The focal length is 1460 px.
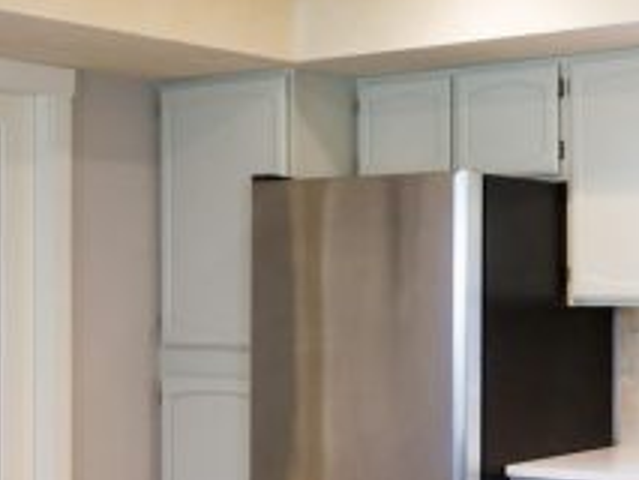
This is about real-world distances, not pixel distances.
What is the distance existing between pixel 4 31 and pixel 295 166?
3.19ft

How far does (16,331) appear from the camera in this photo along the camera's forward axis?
14.7 ft

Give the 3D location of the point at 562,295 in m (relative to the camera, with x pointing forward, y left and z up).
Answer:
(4.14, -0.70, -0.16)

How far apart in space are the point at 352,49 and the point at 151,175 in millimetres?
905

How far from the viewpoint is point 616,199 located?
3993 millimetres

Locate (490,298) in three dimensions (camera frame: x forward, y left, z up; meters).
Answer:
(3.89, -0.46, -0.16)

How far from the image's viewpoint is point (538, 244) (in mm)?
4045

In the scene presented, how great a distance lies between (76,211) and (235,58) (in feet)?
2.35

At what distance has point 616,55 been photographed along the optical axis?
399cm

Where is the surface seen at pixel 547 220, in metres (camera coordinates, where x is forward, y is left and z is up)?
(4.08, -0.64, 0.05)

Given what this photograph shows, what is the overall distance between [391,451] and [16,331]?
125 cm

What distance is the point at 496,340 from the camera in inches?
154

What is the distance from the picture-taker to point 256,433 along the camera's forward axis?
4307 millimetres

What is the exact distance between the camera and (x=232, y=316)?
14.8ft

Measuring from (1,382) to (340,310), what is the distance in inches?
42.8

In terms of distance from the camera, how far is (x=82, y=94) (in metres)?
4.54

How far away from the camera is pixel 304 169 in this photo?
4.42m

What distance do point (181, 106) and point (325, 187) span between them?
0.72 m
